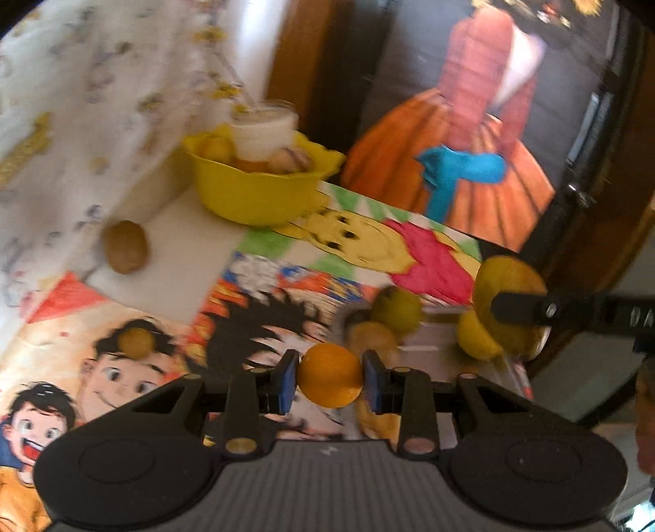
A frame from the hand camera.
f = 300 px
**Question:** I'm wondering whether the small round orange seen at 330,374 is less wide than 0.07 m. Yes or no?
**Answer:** yes

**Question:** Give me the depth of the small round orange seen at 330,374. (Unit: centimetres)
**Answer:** approx. 13.3 cm

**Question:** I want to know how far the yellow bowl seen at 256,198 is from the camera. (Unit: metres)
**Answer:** approx. 0.338 m

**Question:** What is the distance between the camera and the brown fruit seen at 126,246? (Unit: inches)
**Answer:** approx. 10.2 in

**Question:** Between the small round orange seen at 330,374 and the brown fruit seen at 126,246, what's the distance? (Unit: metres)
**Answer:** approx. 0.257 m

